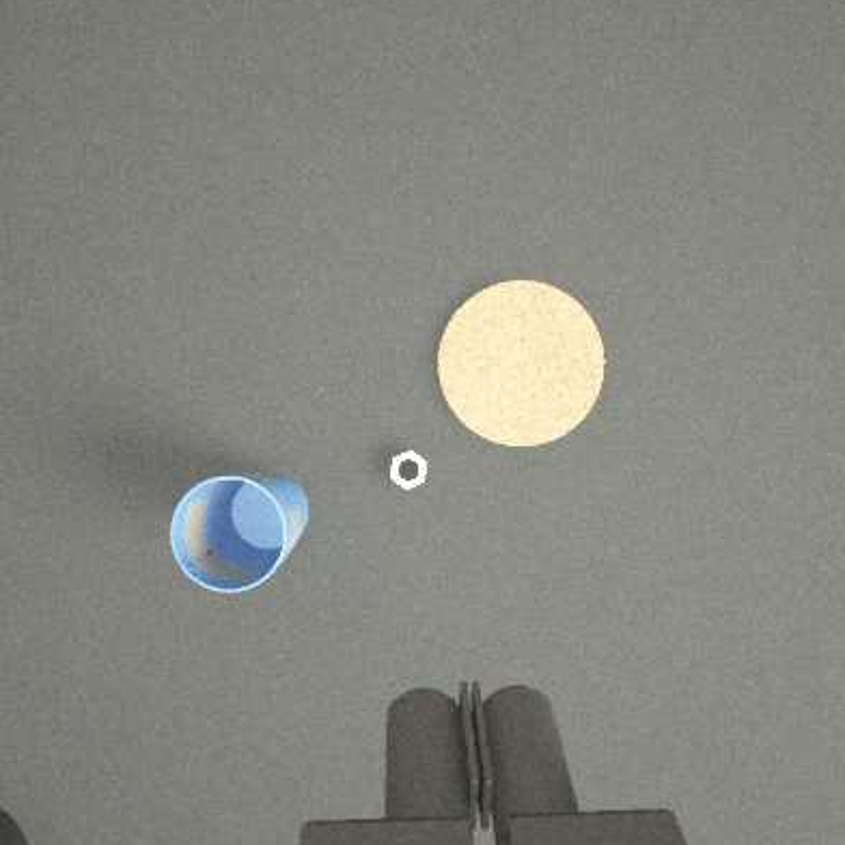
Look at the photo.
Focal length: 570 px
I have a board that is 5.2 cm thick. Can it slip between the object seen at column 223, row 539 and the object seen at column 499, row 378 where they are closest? yep
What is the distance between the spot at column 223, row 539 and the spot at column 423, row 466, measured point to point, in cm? about 11.6 cm
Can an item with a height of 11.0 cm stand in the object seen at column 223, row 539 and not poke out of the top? nope
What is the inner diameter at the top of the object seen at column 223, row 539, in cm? about 5.0 cm
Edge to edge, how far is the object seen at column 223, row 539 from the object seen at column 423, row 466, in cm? about 5.0 cm
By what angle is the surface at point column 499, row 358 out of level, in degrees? about 0 deg
